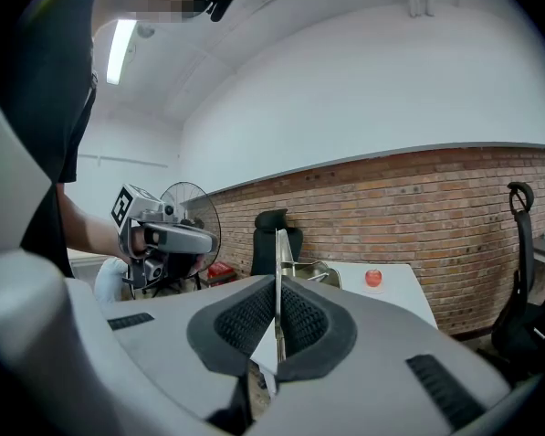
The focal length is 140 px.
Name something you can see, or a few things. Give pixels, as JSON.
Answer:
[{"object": "utensil", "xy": [280, 254]}]

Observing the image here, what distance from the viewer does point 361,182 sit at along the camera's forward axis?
81.4 cm

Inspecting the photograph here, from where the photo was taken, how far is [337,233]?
3.077 ft

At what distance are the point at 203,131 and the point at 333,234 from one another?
89.83 inches

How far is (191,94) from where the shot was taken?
1674 mm

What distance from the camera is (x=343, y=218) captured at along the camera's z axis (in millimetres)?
907

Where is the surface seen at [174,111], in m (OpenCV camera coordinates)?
(-1.957, -2.096, 1.965)

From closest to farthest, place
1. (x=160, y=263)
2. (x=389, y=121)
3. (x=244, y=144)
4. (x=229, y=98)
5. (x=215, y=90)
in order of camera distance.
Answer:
(x=160, y=263) < (x=389, y=121) < (x=244, y=144) < (x=229, y=98) < (x=215, y=90)

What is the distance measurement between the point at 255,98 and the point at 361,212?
1.468 meters

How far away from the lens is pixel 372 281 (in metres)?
0.522

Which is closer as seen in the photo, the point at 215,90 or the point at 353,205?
the point at 353,205

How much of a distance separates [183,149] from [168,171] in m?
0.544

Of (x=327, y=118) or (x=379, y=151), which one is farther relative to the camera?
(x=327, y=118)

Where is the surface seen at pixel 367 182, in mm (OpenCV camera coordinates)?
(633, -233, 794)

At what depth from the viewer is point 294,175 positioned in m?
1.112

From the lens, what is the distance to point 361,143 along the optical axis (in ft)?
2.228

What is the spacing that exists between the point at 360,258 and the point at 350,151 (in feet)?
2.329

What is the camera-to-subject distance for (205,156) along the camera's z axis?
5.657 ft
